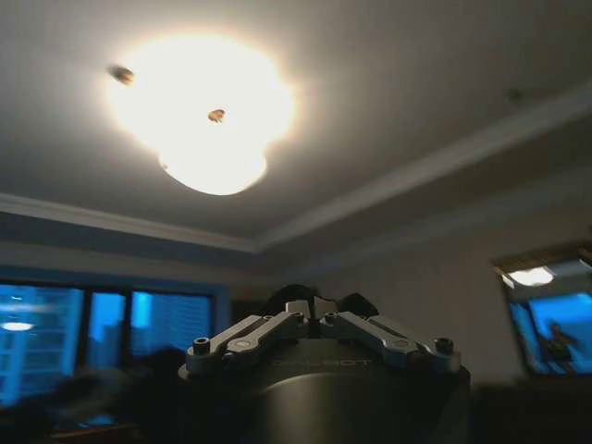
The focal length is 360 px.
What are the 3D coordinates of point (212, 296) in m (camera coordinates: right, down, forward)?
(-0.859, 0.779, 3.926)

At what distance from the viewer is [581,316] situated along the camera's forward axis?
2.448 meters

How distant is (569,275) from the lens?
8.129 ft

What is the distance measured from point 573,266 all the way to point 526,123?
3.722 ft

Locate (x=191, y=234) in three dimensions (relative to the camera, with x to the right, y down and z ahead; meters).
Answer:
(-0.878, 0.087, 3.193)

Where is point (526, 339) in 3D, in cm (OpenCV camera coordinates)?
(165.1, 80.3, 251.6)

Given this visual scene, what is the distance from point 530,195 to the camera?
264.7 centimetres

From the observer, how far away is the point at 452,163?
7.500 feet

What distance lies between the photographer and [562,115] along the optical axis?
1.932 meters

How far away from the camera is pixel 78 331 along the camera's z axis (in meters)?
3.024

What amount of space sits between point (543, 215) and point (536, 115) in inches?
37.09

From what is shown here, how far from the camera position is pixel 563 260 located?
247.5 centimetres

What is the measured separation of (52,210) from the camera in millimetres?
2489

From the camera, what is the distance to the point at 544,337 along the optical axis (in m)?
2.481
